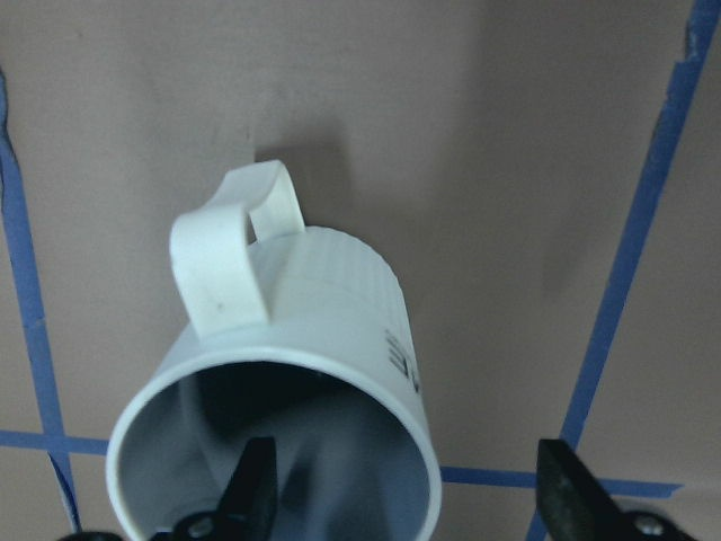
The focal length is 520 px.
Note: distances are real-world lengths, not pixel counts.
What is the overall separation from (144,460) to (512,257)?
0.146 m

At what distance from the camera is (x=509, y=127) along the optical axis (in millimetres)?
185

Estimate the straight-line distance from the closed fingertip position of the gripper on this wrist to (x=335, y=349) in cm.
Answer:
5.7

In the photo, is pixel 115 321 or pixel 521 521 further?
pixel 521 521

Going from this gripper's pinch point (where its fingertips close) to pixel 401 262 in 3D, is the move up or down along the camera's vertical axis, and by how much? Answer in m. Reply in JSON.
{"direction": "up", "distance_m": 0.061}

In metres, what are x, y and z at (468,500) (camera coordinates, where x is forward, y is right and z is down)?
(0.260, 0.051, 0.116)

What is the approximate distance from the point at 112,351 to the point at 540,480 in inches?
7.02

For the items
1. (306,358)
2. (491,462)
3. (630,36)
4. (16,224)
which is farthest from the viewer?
(491,462)

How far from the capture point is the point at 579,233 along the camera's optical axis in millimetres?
201

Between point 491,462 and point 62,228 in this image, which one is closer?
point 62,228

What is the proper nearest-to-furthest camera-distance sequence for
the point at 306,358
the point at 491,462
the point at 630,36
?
the point at 306,358 < the point at 630,36 < the point at 491,462

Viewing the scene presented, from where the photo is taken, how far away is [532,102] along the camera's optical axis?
181 mm

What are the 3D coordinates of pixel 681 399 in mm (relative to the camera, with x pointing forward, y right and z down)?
(234, 142, 59)

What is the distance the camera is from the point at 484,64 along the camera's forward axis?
17.7 cm

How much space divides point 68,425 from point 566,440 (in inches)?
9.15

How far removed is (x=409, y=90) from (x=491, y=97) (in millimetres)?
29

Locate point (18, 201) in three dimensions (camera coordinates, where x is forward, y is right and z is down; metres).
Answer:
(0.197, -0.132, -0.026)

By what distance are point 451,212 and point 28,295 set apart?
0.574 feet

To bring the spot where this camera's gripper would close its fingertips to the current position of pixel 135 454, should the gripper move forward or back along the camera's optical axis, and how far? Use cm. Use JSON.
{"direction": "back", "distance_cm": 2.1}

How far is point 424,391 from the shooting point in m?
0.233

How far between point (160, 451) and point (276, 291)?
5.9 cm

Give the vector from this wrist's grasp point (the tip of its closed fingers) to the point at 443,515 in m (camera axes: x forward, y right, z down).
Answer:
(0.104, 0.028, 0.067)

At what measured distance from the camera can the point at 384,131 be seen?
0.610 ft

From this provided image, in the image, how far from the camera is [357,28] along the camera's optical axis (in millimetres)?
172

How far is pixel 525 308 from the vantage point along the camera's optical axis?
8.46 inches

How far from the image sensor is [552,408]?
0.236 meters

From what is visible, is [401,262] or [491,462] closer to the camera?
[401,262]
